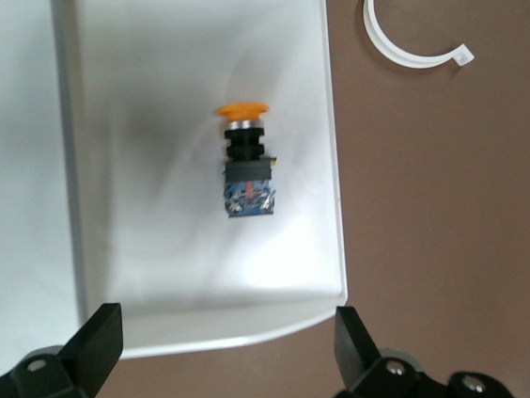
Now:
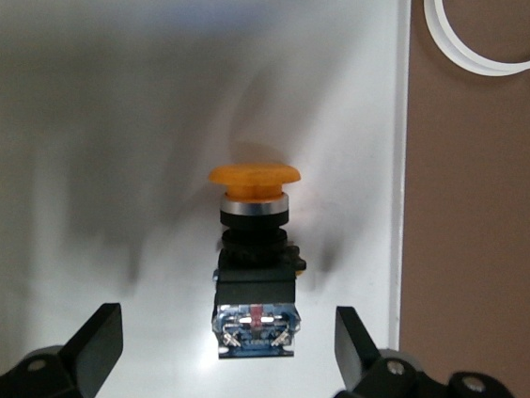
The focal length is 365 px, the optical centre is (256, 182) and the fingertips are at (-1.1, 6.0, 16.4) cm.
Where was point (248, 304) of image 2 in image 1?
[244, 181]
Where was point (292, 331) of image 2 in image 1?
[271, 198]
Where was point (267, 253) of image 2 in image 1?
[253, 152]
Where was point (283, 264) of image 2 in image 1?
[263, 158]
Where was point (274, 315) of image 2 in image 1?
[260, 189]
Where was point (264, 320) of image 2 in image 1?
[254, 191]
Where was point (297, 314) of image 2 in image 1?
[273, 187]
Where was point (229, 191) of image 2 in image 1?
[229, 117]
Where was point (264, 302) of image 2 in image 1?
[254, 180]
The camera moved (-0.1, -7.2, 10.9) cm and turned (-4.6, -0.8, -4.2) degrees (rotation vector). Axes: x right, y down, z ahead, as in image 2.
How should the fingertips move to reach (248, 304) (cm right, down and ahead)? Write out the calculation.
Same point in image 1: (244, 181)
Lens distortion: small
Without the rotation = (244, 181) rotated by (4.6, 0.8, 4.2) degrees = (250, 151)
Disparity in y = 151 − 304 = -153 px
Pixels from centre = 151 − 182 = -31 px
Depth = (focal length × move down − pixels from centre × move ahead) ÷ disparity = (365 × (-7.2) − (-31) × 10.9) ÷ (-153) = (-2628 − (-337.9)) ÷ (-153) = -2290.1 ÷ (-153) = 15.0 cm
Right of the camera = (x − centre x) × depth ÷ focal length = (248 − 256) × 15.0 ÷ 365 = -0.3 cm
Down from the camera = (y − centre y) × depth ÷ focal length = (304 − 182) × 15.0 ÷ 365 = 5.0 cm
Offset = (right, down, depth) − fingertips = (-0.3, 5.0, 15.0) − (-1.1, 6.0, 16.4) = (0.8, -1.0, -1.4) cm
Would the fingertips close on that exact spot? maybe
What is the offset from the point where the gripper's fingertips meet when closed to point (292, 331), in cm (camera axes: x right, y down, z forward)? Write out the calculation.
Same point in image 1: (271, 198)
Lens distortion: small
Without the rotation = (271, 198) rotated by (4.6, 0.8, 4.2) degrees = (276, 170)
Disparity in y = 170 − 331 = -161 px
Pixels from centre = 170 − 182 = -12 px
Depth = (focal length × move down − pixels from centre × move ahead) ÷ disparity = (365 × (-7.2) − (-12) × 10.9) ÷ (-161) = (-2628 − (-130.8)) ÷ (-161) = -2497.2 ÷ (-161) = 15.5 cm
Right of the camera = (x − centre x) × depth ÷ focal length = (292 − 256) × 15.5 ÷ 365 = 1.5 cm
Down from the camera = (y − centre y) × depth ÷ focal length = (331 − 182) × 15.5 ÷ 365 = 6.3 cm
Offset = (right, down, depth) − fingertips = (1.5, 6.3, 15.5) − (-1.1, 6.0, 16.4) = (2.6, 0.3, -0.9) cm
Would the fingertips close on that exact spot? maybe
